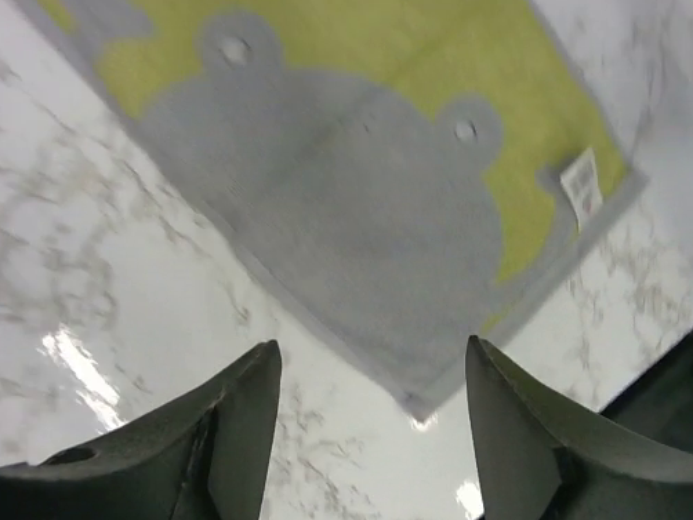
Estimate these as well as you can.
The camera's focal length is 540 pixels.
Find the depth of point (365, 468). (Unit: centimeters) It's 32.0 cm away.
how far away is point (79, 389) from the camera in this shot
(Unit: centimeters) Around 27.3 cm.
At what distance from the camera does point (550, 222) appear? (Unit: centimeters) It's 35.6 cm away.
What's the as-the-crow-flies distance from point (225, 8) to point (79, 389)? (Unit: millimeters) That's roughly 209 mm.
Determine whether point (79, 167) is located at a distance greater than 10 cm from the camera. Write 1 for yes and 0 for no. 1
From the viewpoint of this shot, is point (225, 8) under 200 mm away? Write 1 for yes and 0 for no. 0
